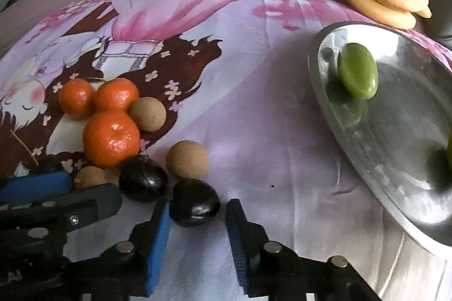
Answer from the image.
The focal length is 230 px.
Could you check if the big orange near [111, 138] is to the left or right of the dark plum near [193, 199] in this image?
left
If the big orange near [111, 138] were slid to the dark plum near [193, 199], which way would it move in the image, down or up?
down
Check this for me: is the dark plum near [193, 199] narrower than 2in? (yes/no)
Yes.
